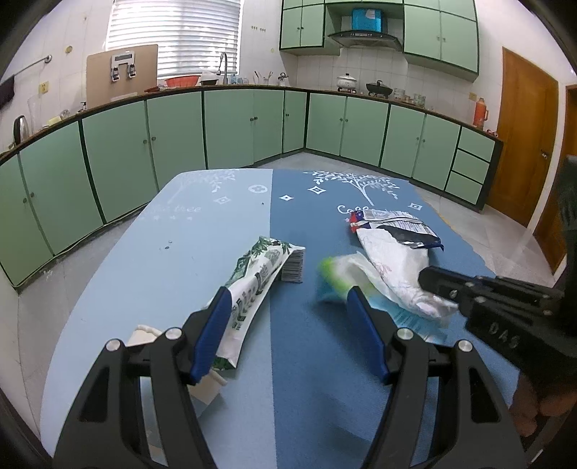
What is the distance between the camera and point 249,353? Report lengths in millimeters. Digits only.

152

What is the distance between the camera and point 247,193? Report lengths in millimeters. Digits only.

372

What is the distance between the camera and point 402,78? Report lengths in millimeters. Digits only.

1850

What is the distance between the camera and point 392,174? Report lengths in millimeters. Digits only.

2064

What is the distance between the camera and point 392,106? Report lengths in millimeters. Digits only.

1715

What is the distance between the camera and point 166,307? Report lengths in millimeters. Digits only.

177

